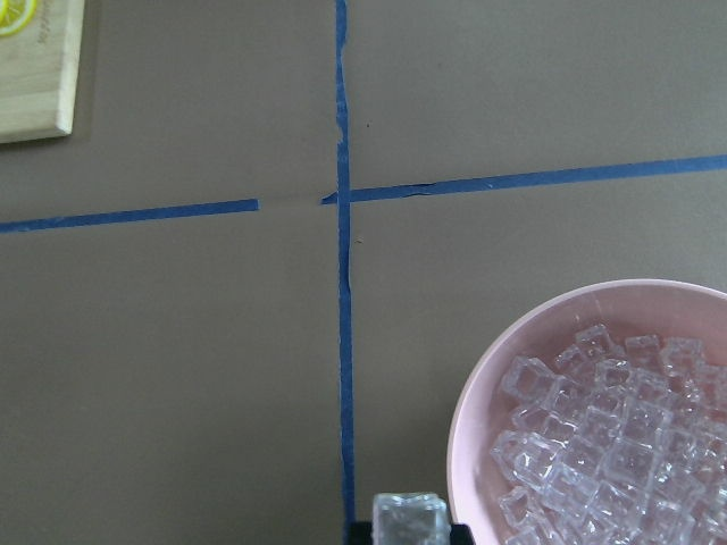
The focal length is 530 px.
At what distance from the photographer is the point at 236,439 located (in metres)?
0.404

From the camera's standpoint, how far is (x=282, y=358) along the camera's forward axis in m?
0.408

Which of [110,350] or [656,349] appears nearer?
[656,349]

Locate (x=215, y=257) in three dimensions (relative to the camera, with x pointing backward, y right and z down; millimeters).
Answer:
(-434, -124, -11)

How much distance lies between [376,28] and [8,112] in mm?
347

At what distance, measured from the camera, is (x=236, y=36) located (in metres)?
0.468

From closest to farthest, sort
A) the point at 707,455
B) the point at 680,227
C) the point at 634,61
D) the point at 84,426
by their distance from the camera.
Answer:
1. the point at 707,455
2. the point at 680,227
3. the point at 634,61
4. the point at 84,426

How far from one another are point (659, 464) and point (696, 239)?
0.160m

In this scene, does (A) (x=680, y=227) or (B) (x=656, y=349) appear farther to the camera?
(A) (x=680, y=227)

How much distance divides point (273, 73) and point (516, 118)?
20.9 cm

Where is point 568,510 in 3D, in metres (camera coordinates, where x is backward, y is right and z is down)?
(-0.307, 0.119, 0.140)

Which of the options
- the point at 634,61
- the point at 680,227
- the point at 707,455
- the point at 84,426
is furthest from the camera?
the point at 84,426

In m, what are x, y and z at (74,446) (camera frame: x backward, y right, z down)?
(-0.431, -0.239, 0.145)

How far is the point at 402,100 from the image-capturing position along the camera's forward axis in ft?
1.394

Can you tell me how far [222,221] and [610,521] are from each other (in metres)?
0.348

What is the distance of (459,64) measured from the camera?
0.420 m

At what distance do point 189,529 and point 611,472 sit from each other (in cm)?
30.4

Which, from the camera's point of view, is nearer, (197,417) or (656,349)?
(656,349)

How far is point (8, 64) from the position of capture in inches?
19.44

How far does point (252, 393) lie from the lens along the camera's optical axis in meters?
0.408

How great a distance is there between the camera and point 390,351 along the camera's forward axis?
39.2cm

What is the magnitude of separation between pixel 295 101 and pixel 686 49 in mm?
302

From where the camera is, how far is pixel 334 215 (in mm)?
420
